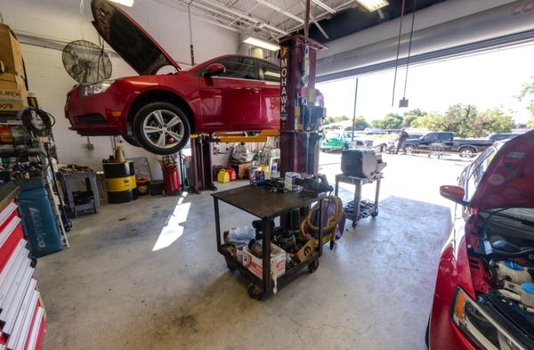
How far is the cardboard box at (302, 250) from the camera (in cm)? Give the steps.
Endpoints: (290, 257), (313, 239)
Real size ≈ 28.1 cm
Size in pixels = √((313 - 290)² + (257 - 239)²) = 29 px
Focal length ≈ 210 px
Depth = focal length · real size / size in pixels = 210 · 28.1 / 29 = 203.5 cm
